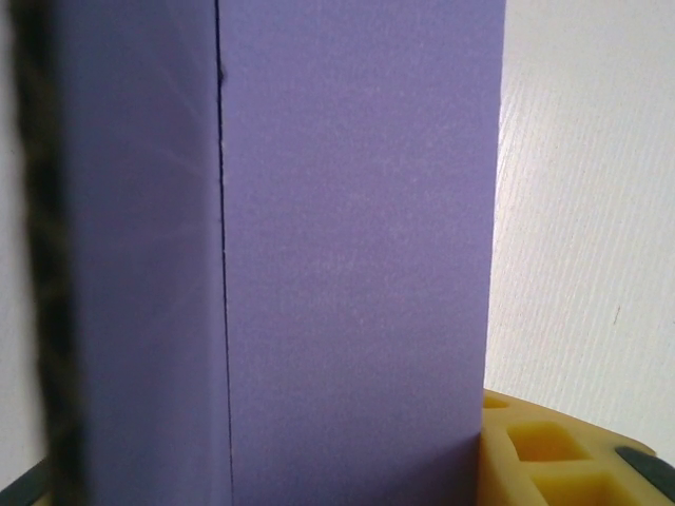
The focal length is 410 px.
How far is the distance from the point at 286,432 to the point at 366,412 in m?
0.013

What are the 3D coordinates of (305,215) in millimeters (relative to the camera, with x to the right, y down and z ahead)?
(-4, -5, 59)

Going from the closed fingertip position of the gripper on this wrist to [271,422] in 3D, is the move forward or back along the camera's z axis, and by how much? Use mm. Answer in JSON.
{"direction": "back", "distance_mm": 30}

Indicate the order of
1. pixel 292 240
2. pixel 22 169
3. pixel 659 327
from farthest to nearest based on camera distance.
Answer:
pixel 659 327, pixel 22 169, pixel 292 240

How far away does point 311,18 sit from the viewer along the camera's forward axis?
2.16 inches

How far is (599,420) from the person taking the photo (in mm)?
194

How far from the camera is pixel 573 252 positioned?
0.588 feet

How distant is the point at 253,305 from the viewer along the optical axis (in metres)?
0.061

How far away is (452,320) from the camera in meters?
0.064

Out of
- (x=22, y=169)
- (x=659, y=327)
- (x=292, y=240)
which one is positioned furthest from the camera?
(x=659, y=327)

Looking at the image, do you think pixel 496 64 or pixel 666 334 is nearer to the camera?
pixel 496 64

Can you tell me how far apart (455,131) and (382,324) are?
0.030 meters

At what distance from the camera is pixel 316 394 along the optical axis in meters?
0.063

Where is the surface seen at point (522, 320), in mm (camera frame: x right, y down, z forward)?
(81, 29, 178)

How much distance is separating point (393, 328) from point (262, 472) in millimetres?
30

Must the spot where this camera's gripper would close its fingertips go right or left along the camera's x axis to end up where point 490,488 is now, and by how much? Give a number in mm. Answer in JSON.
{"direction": "right", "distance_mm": 19}

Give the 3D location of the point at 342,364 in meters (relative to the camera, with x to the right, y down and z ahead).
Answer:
(0.001, 0.017, 0.062)

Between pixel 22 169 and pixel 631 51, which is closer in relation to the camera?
pixel 22 169

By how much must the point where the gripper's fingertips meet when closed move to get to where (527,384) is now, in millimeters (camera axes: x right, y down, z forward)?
(84, 24, 89)

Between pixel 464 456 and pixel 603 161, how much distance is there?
0.545ft

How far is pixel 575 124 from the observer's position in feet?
0.565

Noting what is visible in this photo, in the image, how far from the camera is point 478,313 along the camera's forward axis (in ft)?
0.214

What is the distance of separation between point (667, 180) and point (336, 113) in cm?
19.8

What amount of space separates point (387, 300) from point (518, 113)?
13.8cm

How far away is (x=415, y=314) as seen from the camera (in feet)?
0.206

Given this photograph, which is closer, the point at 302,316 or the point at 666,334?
the point at 302,316

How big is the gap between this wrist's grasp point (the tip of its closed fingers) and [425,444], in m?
0.032
